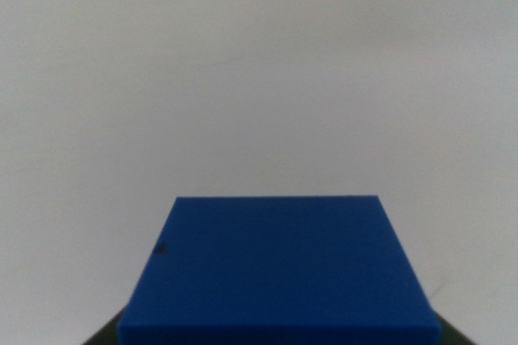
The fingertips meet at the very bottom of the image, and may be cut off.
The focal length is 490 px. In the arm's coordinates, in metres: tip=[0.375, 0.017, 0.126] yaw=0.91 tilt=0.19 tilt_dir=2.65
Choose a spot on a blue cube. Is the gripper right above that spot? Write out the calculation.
Blue cube: at (280, 283)
Where the gripper would land: (271, 330)
Gap right in the image ≈ 0.002 m
Gap up in the image ≈ 0.015 m
Image right, in the arm's axes = (cos(yaw), sin(yaw)) = (cos(0.91), sin(0.91)) = (0.614, 0.790)
Image up, in the arm's axes = (-sin(yaw), cos(yaw)) = (-0.790, 0.614)
Move = gap right · image right + gap up · image up = 0.002 · (0.614, 0.790) + 0.015 · (-0.790, 0.614) = (-0.011, 0.011) m
New position = tip + move = (0.375, 0.017) + (-0.011, 0.011) = (0.364, 0.028) m
Distance to move = √((-0.011)² + 0.011²) = 0.016 m
Lined up (within 0.02 m)? 0.016 < 0.02, so yes
